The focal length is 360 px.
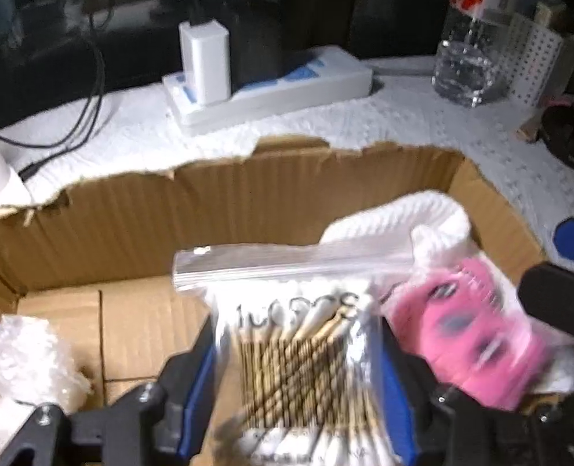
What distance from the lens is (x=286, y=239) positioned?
0.594 ft

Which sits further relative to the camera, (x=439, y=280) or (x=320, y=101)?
(x=320, y=101)

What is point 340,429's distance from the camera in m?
0.088

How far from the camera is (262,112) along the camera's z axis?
280mm

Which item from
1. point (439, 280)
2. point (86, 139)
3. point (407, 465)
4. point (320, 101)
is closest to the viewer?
point (407, 465)

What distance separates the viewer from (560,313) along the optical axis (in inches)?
3.17

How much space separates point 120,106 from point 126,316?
0.212 meters

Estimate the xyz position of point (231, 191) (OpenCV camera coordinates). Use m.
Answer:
(-0.024, -0.018, 0.152)

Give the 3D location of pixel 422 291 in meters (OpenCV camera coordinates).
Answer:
(0.055, 0.023, 0.135)

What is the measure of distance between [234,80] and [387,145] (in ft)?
0.511

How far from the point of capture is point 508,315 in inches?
4.92

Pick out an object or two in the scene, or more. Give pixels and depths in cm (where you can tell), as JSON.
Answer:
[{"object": "crumpled white plastic wad", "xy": [26, 379], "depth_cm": 10.3}, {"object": "white power strip", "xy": [272, 89], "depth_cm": 27.4}, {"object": "open cardboard box", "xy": [237, 192], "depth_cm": 15.4}, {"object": "water bottle", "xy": [481, 19]}]

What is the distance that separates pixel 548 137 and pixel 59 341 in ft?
1.390

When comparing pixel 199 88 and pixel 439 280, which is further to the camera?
pixel 199 88

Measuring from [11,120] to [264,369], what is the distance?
1.153 ft

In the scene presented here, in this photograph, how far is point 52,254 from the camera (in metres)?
0.147

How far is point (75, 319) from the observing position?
0.158 m

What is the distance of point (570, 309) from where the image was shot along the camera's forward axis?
77mm
